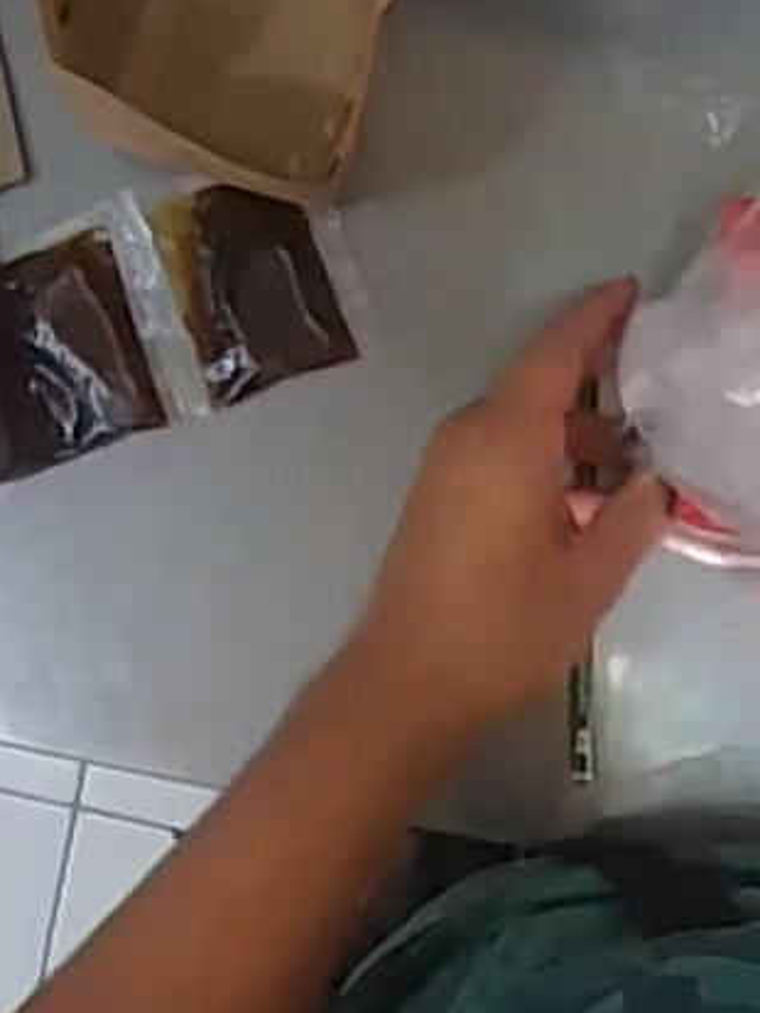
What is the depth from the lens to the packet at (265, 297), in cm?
51.7
